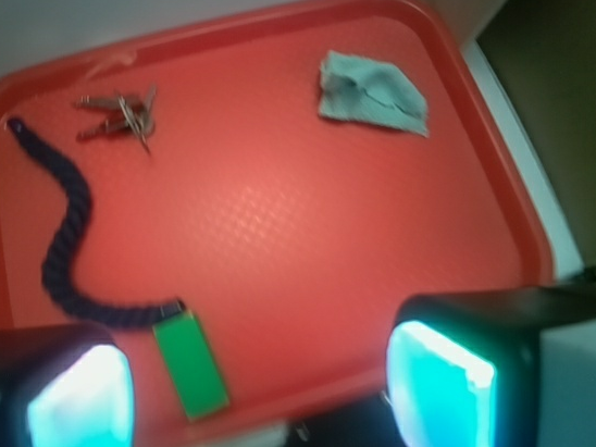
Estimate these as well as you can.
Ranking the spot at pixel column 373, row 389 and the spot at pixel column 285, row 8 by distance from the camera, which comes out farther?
the spot at pixel column 285, row 8

